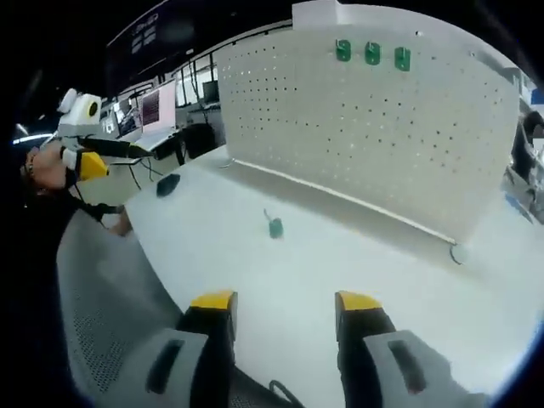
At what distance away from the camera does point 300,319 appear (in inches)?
7.90

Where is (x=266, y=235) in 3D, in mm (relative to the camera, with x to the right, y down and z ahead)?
(-30, 49, 317)

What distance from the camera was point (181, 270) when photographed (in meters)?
0.257

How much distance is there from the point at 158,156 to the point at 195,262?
12.317 feet

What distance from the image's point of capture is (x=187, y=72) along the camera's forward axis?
400.6cm

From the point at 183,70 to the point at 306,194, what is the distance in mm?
6770

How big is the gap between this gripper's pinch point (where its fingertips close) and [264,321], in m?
0.121

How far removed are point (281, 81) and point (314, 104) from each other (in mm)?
92

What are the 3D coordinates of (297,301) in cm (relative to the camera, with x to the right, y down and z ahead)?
(1.9, 12.6, 22.1)

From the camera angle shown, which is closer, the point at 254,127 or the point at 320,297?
the point at 320,297

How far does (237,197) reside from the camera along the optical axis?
1.351ft

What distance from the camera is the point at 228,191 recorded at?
0.433 metres

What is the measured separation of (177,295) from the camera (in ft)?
0.724

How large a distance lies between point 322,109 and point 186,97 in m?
6.282

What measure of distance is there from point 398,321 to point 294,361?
150mm

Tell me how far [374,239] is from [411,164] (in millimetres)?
156

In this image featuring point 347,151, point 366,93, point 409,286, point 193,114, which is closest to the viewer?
point 409,286

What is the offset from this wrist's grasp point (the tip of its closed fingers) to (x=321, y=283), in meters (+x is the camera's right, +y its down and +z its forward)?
(0.044, 0.053, 0.113)

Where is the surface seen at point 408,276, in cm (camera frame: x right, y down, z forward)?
(20.6, 11.3, 22.9)

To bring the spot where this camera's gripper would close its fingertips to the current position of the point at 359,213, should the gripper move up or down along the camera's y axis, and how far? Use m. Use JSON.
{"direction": "up", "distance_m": 0.044}

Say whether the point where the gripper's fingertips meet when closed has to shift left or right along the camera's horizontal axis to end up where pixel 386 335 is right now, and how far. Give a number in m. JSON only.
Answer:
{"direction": "right", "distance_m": 0.030}

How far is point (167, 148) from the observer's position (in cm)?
286.4

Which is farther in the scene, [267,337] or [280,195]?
[280,195]

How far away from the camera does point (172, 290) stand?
0.743ft

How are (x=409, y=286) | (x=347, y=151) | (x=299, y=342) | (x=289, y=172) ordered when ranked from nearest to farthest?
1. (x=299, y=342)
2. (x=409, y=286)
3. (x=347, y=151)
4. (x=289, y=172)

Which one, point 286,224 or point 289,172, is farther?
point 289,172

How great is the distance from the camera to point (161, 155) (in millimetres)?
2921
